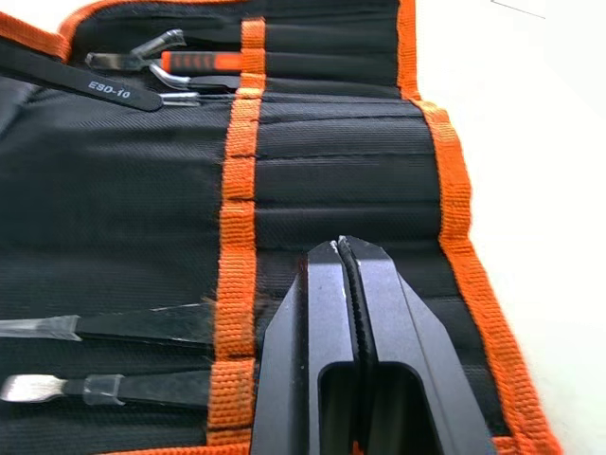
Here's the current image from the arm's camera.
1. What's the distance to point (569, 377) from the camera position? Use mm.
93 millimetres
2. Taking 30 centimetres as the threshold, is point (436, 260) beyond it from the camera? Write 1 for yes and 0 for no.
0
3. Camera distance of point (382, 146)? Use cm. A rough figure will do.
12 centimetres
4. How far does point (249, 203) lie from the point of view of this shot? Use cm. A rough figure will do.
12 centimetres
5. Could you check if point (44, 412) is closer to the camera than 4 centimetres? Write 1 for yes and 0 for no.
0
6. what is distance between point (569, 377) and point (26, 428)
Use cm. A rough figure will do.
13 centimetres
